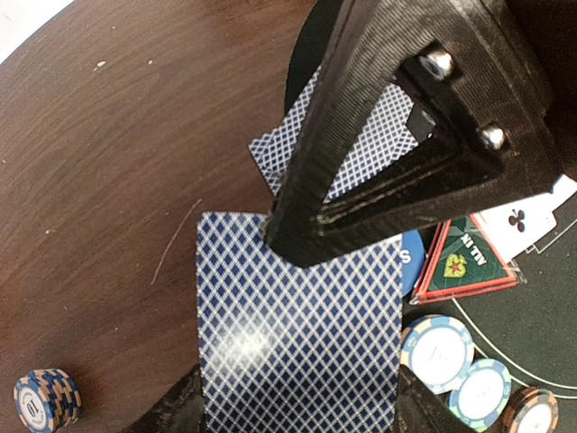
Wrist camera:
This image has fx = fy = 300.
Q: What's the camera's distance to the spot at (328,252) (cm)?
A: 8.2 cm or so.
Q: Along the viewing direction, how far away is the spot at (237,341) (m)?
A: Roughly 0.083 m from the viewpoint.
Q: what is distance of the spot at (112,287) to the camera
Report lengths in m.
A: 0.154 m or so.
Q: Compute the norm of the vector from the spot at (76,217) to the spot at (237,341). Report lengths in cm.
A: Around 15.7 cm.
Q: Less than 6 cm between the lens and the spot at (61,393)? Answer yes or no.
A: no
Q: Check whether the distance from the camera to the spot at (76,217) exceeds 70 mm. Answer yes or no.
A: yes
